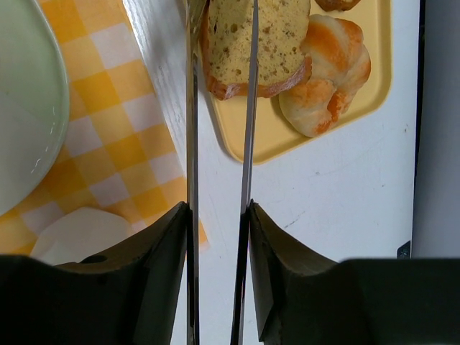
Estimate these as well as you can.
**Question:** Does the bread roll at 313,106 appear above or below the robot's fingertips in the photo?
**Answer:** above

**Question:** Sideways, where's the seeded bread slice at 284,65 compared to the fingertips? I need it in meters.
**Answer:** right 0.048 meters

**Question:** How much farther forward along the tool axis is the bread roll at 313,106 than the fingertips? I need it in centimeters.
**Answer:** roughly 12.7 centimeters

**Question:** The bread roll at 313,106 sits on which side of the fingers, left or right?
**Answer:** right

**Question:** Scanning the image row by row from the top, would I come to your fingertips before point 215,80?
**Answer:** no

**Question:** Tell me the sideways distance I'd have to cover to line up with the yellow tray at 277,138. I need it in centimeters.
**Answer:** right 5.4 centimeters

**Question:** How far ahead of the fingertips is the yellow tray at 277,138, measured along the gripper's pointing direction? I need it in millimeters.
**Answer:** roughly 136 millimeters

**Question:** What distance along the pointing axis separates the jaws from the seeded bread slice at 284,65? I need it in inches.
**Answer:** roughly 4.8 inches

